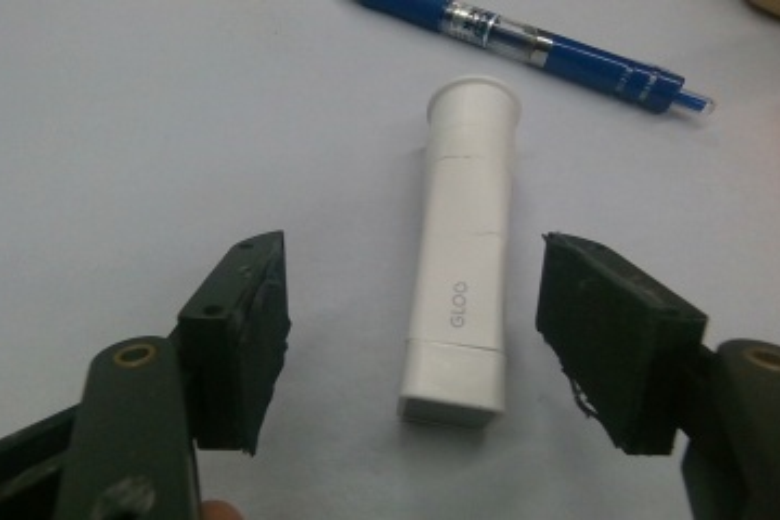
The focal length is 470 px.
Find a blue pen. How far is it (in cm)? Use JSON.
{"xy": [620, 76], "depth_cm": 15.4}
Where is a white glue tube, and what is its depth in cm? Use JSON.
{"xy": [453, 388], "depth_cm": 8.9}
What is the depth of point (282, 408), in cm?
10.7
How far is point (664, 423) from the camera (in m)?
0.067
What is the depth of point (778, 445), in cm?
4.7
